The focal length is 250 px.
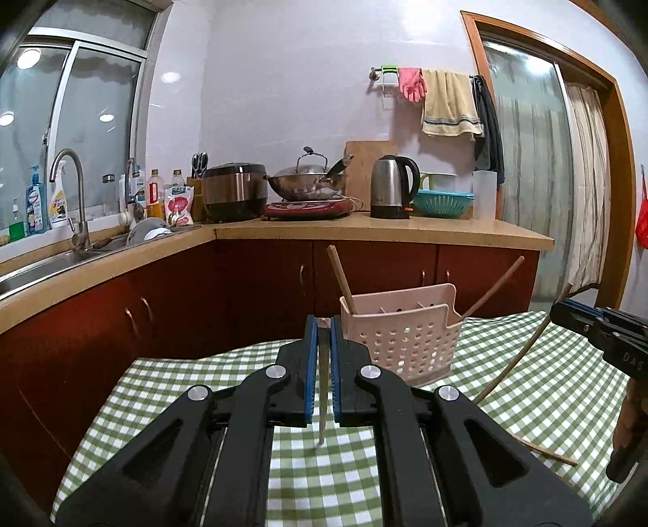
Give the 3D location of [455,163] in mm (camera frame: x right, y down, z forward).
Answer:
(649, -488, 1044)

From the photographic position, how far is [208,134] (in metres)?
1.321

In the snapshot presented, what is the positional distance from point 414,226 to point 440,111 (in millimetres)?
719

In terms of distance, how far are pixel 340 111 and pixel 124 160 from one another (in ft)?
4.005

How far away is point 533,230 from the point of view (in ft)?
3.995

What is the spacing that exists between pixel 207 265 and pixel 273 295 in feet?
0.813

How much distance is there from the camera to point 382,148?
3.616 feet

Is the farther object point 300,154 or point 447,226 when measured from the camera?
point 300,154

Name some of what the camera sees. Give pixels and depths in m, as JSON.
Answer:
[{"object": "green-and-white checked tablecloth", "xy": [170, 389], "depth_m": 0.318}, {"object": "holder", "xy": [405, 336], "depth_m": 0.304}]

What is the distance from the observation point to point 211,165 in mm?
1369

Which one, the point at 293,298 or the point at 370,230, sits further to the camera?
the point at 293,298

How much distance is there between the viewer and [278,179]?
2.932 ft

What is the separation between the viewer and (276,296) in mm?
819

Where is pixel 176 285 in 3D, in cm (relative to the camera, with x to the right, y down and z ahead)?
(-43.1, 6.8, 63.5)

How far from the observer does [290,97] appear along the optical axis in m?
1.152

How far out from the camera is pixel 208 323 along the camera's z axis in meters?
0.776

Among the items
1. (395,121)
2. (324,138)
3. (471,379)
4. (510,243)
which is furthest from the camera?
(324,138)

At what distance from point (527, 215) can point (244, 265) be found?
5.503 feet
